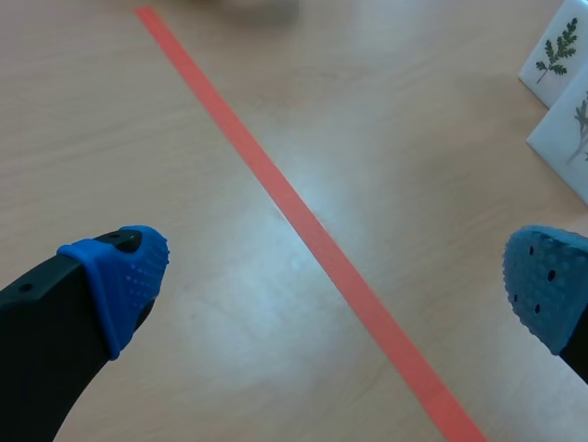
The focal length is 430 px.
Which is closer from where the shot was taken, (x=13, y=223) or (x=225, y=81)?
(x=13, y=223)

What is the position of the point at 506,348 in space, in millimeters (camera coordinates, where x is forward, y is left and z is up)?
(269, -137, -82)

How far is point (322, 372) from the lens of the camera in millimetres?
252

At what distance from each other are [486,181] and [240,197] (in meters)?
0.205

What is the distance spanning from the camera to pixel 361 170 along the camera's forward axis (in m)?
0.345

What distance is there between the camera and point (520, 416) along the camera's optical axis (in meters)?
0.246

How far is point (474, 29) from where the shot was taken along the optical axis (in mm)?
497

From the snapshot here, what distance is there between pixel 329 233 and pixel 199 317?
10.8 cm

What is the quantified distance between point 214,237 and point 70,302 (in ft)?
0.714

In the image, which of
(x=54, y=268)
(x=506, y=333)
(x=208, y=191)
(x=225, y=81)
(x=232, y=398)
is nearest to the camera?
(x=54, y=268)

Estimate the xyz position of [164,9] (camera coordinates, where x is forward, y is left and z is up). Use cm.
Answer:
(45.2, 13.7, 22.5)

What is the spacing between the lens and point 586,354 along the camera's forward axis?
85 millimetres

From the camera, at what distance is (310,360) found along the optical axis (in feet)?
0.837

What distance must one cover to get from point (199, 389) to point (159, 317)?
0.051 m

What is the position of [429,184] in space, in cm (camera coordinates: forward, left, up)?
(34.2, -10.9, 2.9)

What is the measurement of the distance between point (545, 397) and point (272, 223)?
0.207 meters

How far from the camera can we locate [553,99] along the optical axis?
42.0 cm

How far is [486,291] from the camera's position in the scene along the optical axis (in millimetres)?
290

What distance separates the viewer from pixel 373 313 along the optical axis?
275 mm

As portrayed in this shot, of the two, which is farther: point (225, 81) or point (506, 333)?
point (225, 81)

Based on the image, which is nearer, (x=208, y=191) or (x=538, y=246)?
(x=538, y=246)

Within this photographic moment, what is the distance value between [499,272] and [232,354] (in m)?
0.195

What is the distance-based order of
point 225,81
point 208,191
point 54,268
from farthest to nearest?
point 225,81 → point 208,191 → point 54,268
